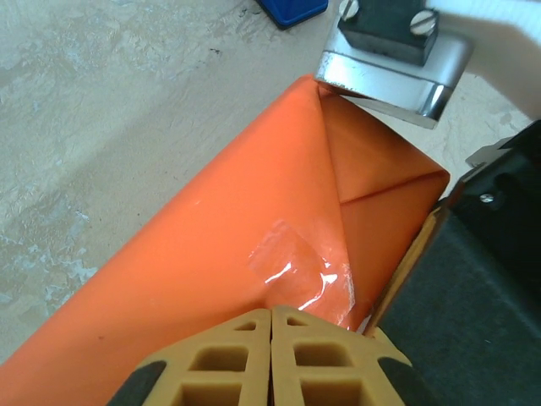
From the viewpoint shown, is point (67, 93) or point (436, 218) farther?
point (67, 93)

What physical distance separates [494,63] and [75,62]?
0.987 ft

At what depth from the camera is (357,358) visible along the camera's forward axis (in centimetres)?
6.4

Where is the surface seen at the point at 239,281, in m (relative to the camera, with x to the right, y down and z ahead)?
(-0.008, 0.022, 0.091)

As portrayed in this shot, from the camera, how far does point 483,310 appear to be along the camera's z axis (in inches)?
3.04

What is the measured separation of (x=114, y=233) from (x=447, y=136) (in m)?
0.31

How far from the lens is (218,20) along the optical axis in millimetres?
312

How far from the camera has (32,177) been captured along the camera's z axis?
0.24 metres

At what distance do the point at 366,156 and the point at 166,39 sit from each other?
25.7 cm

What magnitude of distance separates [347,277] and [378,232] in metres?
0.02

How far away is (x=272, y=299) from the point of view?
0.304 ft

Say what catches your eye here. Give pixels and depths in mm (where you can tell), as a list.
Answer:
- orange paper [210, 237]: 94 mm
- blue tape dispenser [292, 8]

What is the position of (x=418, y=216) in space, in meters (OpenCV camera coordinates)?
(0.053, 0.005, 0.115)

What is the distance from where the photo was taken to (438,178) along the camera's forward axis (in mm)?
120

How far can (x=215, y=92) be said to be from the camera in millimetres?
288

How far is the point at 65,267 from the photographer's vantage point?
22.7 centimetres

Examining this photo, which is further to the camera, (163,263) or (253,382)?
(163,263)
